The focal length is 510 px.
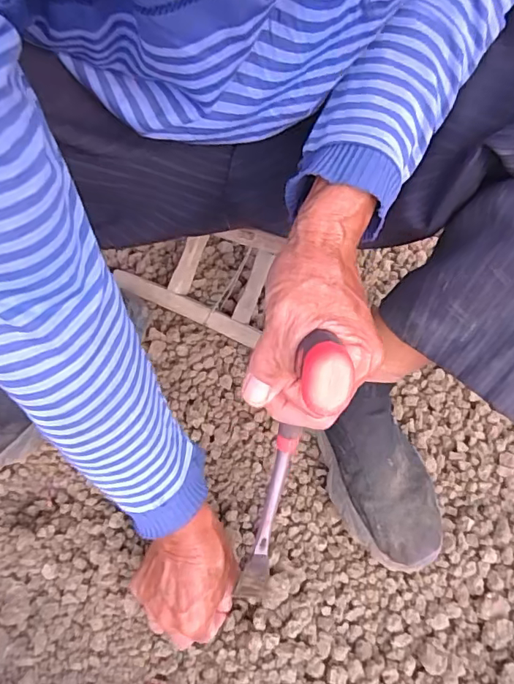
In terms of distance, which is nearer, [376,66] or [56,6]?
[56,6]

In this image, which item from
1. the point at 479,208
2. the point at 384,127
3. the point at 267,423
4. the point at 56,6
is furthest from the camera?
the point at 267,423

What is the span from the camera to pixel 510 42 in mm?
322

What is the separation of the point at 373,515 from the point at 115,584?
26.3 centimetres

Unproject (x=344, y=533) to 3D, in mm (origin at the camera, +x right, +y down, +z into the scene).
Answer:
(95, 206, 538)

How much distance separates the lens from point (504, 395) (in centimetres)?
37.7

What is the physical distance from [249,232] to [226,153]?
0.12 meters

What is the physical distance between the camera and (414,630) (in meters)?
0.49

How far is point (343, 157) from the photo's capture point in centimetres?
31.3

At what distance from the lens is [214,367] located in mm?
650

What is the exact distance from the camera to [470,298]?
37.6 centimetres

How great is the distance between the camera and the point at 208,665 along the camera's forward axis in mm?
476

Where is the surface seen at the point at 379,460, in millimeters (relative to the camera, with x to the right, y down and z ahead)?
(123, 118, 500)

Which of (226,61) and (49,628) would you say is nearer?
(226,61)

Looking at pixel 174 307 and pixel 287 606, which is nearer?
pixel 287 606

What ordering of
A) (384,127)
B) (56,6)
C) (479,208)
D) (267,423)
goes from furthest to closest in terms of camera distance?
(267,423), (479,208), (384,127), (56,6)

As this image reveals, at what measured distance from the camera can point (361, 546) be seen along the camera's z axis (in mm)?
532

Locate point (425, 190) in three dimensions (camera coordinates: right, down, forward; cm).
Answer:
(12.4, -11.1, 36.7)

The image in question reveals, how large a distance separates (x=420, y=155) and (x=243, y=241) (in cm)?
22.1

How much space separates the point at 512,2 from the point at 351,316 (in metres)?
0.24

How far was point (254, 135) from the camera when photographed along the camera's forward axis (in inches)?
14.04

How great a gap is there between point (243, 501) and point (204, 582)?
129 millimetres

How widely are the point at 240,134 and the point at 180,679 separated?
1.552 ft
